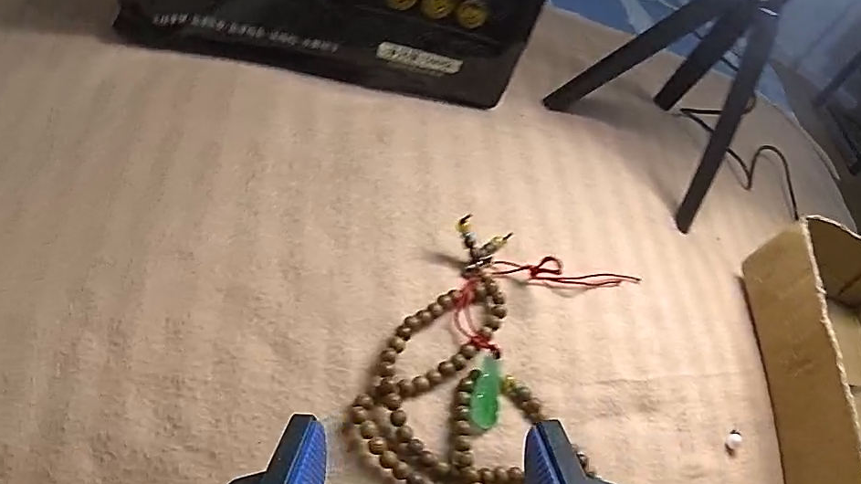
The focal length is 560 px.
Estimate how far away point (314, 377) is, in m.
0.212
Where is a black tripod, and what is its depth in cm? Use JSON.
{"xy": [746, 4], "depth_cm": 26.5}
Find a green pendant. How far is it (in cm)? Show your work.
Location: (488, 387)
Edge pixels: (481, 431), (489, 355)
Size in pixels = √((489 - 481)² + (431 - 355)²) = 76 px
Physical size ≈ 3.1 cm
Depth = focal length · physical size / size in pixels = 560 · 3.1 / 76 = 22.8 cm
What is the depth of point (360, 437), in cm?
20.5
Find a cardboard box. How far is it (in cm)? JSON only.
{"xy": [827, 387], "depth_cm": 23.8}
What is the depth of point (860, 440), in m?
0.208
